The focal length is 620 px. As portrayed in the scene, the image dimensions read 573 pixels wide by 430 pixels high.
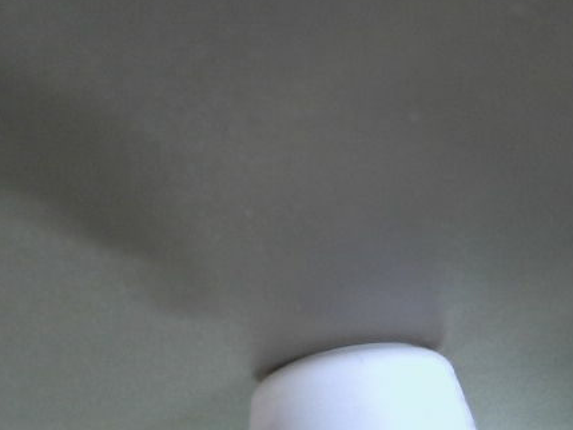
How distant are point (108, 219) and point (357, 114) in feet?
0.12

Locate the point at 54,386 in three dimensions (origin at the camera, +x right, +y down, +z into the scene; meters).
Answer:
(-0.051, 0.038, 0.141)

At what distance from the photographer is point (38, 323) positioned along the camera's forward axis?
0.11 metres

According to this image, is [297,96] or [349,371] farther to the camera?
[349,371]

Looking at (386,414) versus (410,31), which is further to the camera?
(386,414)

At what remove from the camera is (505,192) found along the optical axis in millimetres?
91

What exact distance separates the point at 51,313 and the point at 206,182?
46mm

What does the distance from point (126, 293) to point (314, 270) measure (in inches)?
1.24

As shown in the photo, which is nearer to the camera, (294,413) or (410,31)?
(410,31)

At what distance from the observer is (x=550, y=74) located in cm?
6.7

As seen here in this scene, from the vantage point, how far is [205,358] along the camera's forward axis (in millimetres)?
137

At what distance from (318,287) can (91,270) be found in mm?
39

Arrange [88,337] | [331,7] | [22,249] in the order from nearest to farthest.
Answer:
[331,7] < [22,249] < [88,337]

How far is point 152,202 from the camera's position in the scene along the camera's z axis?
0.08 metres

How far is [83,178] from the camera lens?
77 millimetres

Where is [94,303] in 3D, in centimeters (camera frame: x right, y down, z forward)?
(-3.2, 1.5, 10.8)

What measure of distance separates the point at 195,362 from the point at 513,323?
0.07 meters

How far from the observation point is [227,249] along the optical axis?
97 mm

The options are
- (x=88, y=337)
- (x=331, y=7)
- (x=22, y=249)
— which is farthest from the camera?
(x=88, y=337)

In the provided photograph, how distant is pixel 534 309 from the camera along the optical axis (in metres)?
0.14

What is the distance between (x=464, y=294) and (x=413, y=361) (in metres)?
0.02

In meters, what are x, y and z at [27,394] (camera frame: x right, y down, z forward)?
(-0.057, 0.040, 0.144)

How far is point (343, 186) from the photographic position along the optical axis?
84 mm
